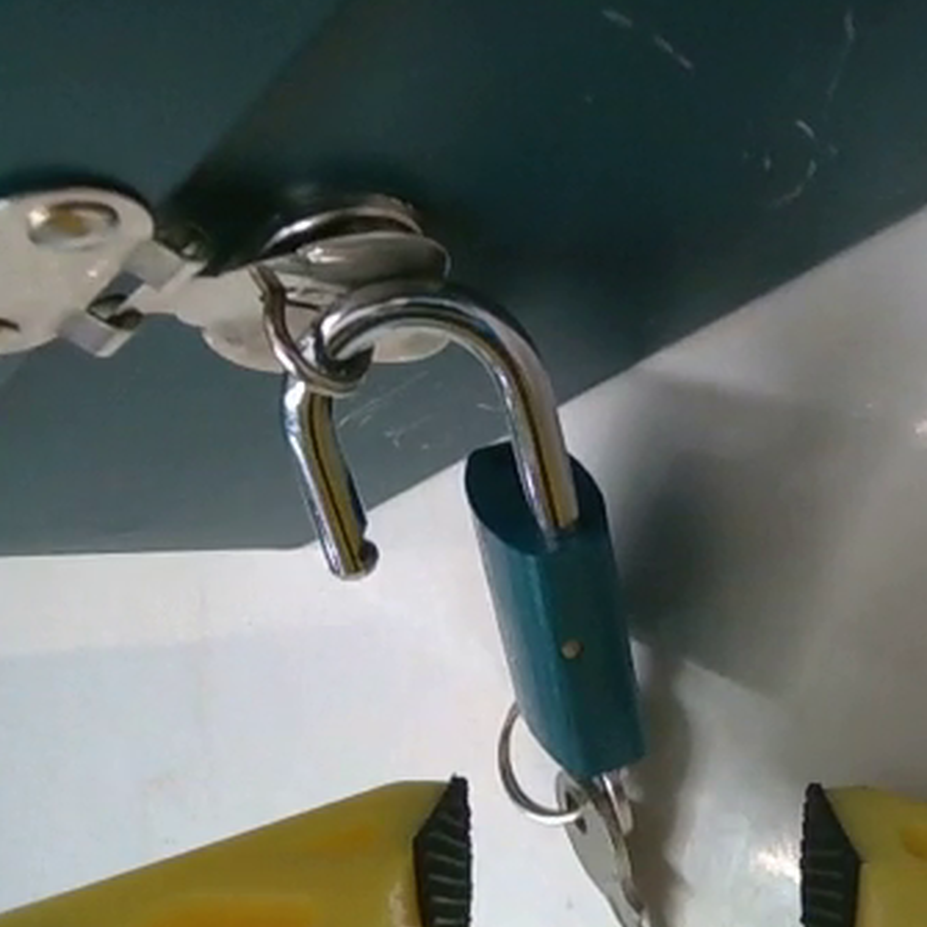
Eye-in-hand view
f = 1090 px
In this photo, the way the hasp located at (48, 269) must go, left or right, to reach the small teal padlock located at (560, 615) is right.
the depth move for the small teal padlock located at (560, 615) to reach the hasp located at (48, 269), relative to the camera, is closer
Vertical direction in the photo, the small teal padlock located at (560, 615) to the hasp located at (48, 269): up.
